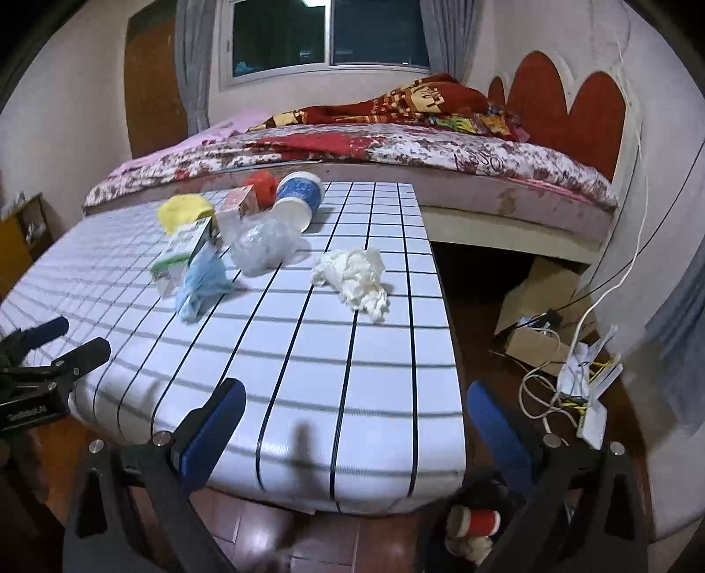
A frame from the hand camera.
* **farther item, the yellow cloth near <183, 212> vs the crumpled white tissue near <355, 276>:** the yellow cloth
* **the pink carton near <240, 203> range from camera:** 32 cm
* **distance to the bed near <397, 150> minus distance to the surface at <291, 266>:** 26 cm
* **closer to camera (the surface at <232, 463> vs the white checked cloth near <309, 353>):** the surface at <232, 463>
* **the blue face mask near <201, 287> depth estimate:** 22 cm
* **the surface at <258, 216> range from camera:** 29 cm
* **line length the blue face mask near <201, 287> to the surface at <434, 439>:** 23 cm
